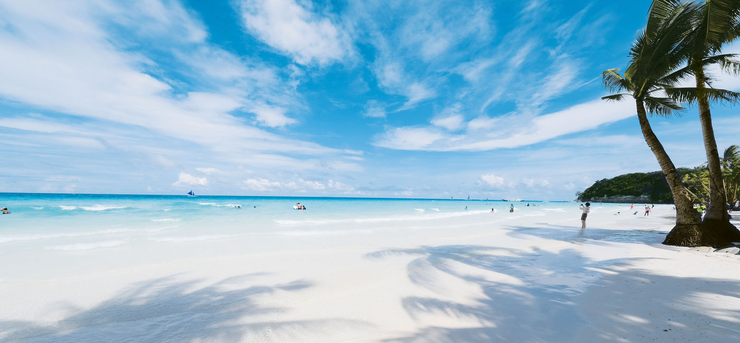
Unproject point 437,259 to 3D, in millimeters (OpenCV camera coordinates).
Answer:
(2171, 2835, 8422)

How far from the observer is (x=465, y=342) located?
11.1 ft

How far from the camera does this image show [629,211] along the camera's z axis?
4609cm

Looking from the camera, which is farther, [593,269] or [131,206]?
[131,206]

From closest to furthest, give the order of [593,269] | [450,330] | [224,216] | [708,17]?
1. [450,330]
2. [593,269]
3. [708,17]
4. [224,216]

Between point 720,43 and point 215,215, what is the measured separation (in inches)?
1329

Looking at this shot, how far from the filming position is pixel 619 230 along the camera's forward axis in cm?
1639

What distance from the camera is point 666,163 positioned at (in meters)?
10.9

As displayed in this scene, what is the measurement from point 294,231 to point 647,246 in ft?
52.3

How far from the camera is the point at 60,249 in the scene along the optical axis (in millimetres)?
9438

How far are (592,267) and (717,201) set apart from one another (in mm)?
8624

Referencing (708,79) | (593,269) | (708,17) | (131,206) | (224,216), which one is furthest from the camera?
(131,206)

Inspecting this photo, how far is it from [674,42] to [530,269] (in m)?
10.3

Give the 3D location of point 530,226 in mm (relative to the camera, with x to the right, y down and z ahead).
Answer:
(11831, 4073, 19281)

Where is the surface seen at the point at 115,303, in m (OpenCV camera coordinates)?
(-4.85, 2.52, 4.98)

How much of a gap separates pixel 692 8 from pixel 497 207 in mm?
63638

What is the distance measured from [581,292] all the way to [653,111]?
1397 cm

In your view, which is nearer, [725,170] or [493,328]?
[493,328]

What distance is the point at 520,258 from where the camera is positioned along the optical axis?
8.38m

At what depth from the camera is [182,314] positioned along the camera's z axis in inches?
178

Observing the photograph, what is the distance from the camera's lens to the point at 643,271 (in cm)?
660

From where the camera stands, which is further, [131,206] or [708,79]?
[131,206]

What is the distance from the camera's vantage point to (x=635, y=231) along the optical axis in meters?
15.8
